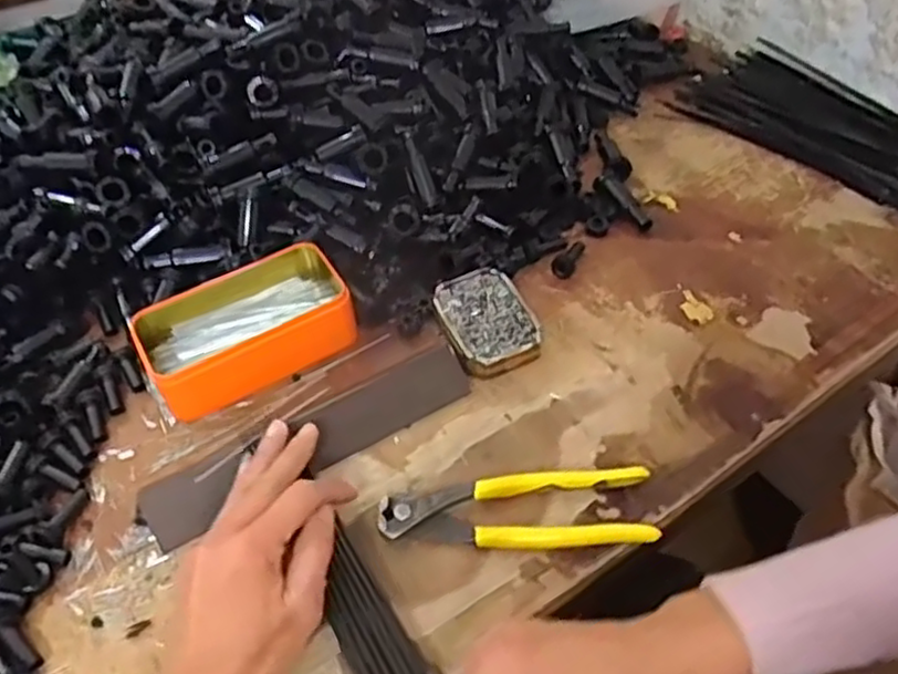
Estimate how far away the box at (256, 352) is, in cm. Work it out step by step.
Edge pixels: (146, 378), (351, 291)
Actual size across the line of sight: about 16.3 cm
Size in the image = sqrt((351 - 146)^2 + (378 - 291)^2) = 223 px
Focal length: about 750 px
Depth = focal length * actual size / size in the image = 750 * 16.3 / 223 = 54.8 cm
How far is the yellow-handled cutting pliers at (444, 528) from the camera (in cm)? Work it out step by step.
Edge pixels: (387, 497), (646, 480)
Actual size across the line of sight: about 16.0 cm
Size in the image = sqrt((646 - 387)^2 + (497 - 480)^2) = 260 px
Depth = focal length * actual size / size in the image = 750 * 16.0 / 260 = 46.2 cm
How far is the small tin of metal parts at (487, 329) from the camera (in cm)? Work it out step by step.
Edge pixels: (468, 273), (513, 368)
Actual size across the line of sight: about 7.8 cm
Size in the image = sqrt((513 - 468)^2 + (368 - 273)^2) = 105 px
Depth = focal length * actual size / size in the image = 750 * 7.8 / 105 = 55.7 cm
